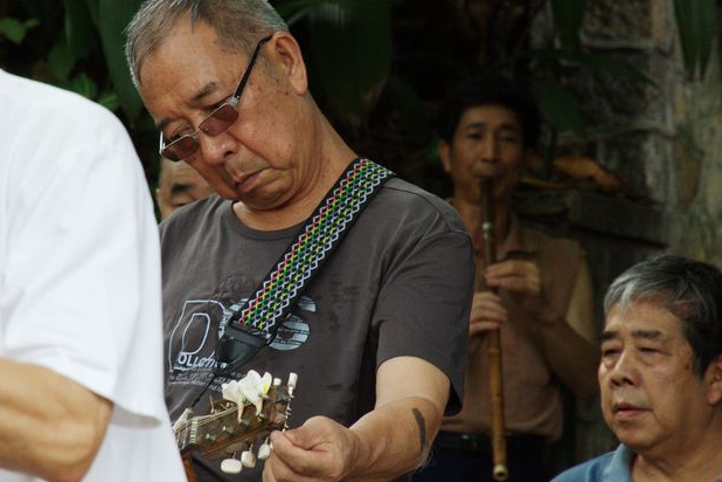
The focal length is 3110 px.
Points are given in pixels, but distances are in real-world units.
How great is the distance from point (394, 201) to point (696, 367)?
172 cm

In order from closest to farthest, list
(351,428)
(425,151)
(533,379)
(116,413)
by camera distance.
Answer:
(116,413), (351,428), (533,379), (425,151)

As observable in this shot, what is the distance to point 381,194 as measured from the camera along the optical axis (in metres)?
4.76

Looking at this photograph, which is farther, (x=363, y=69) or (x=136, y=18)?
(x=363, y=69)

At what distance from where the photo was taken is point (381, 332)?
4.36 meters

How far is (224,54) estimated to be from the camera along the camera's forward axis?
4.85 metres

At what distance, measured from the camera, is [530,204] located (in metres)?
9.40

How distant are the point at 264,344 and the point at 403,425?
0.45m

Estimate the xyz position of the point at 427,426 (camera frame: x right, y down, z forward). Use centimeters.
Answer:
(9, 25, 422)

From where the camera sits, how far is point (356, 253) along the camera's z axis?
181 inches

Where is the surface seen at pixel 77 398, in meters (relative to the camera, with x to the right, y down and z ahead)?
(-0.25, 0.14, 2.73)

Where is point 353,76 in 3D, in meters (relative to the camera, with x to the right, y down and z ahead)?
(-0.02, -0.43, 8.10)

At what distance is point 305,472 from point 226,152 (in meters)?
1.05

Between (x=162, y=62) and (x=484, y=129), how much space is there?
374 centimetres

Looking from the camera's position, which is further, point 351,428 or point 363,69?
point 363,69

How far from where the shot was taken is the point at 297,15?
8.42m

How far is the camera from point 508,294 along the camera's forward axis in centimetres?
807

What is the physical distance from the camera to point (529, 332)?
816 cm

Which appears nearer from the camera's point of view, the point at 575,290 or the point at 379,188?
the point at 379,188

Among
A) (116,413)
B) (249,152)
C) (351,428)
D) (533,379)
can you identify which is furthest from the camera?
(533,379)

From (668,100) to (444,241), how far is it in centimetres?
531

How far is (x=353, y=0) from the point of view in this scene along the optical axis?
26.5ft

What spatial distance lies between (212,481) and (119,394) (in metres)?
1.68
